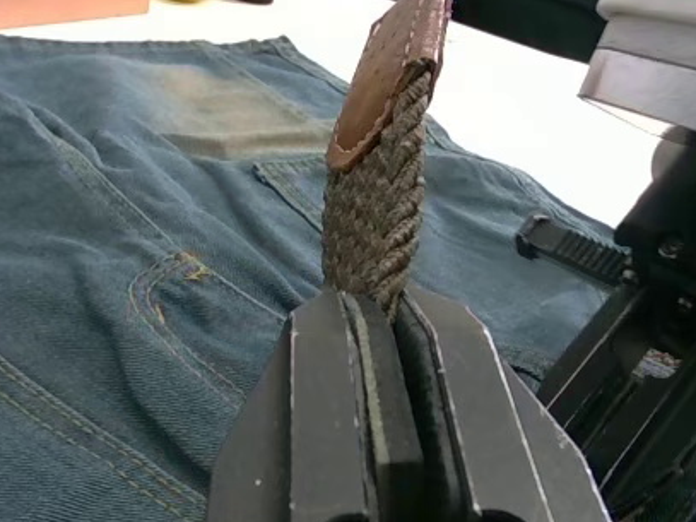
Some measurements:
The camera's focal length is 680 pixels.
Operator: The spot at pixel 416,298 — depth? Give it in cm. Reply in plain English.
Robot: The distance from the camera to the spot at pixel 416,298 is 8.5 cm.
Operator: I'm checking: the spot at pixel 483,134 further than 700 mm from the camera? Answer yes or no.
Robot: no
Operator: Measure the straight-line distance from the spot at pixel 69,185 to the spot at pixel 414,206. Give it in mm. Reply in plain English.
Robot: The distance of the spot at pixel 69,185 from the spot at pixel 414,206 is about 232 mm.
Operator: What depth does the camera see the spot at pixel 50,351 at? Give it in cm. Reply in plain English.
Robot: The z-distance from the camera to the spot at pixel 50,351 is 20.8 cm.
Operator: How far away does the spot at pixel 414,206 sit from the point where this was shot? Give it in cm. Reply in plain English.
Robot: The spot at pixel 414,206 sits 9.1 cm from the camera.
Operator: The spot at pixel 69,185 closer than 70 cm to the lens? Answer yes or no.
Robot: yes
